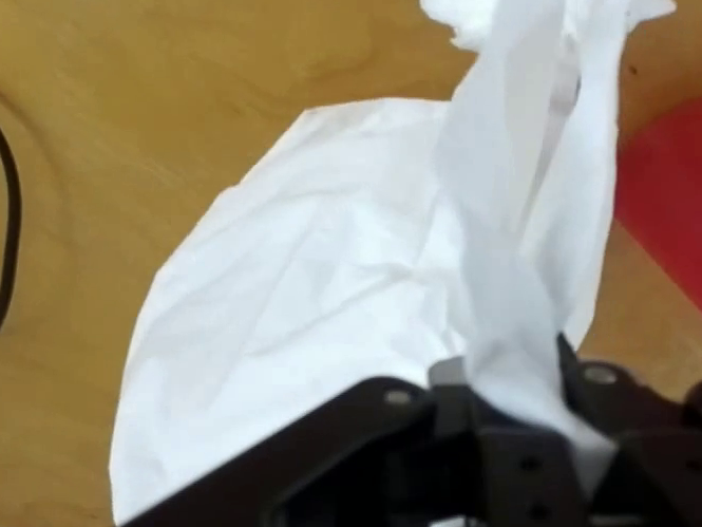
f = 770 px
Between point (606, 264) and point (634, 120), the nearer to the camera turns out to be point (634, 120).
Relative to the camera, point (22, 458) sits at a depth of 0.401 metres.
Point (37, 411) is at a depth of 0.379 metres.
The distance between the camera and point (458, 74) comes out to 0.291 metres.
By my estimate, point (671, 198) is 0.305 metres from the camera.
